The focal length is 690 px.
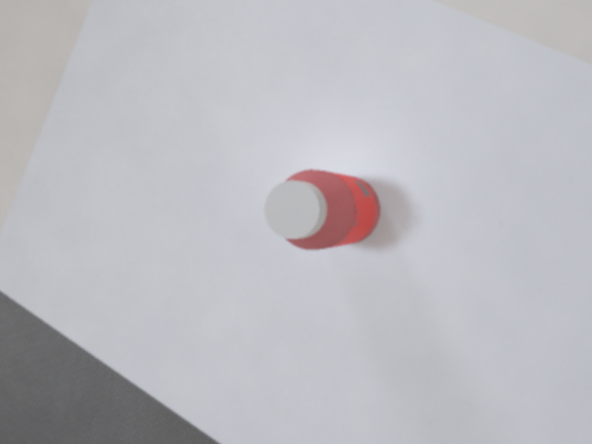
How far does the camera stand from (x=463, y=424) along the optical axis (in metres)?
0.435

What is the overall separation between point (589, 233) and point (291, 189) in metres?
0.183

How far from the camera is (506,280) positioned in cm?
42.6

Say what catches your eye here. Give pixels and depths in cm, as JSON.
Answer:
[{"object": "bottle", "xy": [323, 209], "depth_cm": 35.7}]

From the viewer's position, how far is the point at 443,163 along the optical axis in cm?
43.7

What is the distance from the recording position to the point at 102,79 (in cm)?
51.8

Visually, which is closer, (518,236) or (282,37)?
(518,236)

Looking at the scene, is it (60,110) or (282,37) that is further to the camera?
(60,110)

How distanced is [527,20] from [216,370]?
306 mm

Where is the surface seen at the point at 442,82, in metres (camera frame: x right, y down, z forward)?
(0.091, -0.087, 0.437)

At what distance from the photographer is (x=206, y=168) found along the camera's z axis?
49.1 cm

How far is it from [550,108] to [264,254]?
203 millimetres

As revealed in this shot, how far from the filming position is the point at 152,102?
1.654 ft

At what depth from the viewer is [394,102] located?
44.6 centimetres

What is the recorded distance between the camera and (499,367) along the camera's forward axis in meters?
0.427

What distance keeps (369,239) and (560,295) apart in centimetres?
12.0

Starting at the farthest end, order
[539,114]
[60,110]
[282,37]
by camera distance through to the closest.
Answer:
1. [60,110]
2. [282,37]
3. [539,114]

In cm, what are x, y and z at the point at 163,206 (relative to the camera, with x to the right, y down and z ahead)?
(-9.7, -1.2, 50.3)
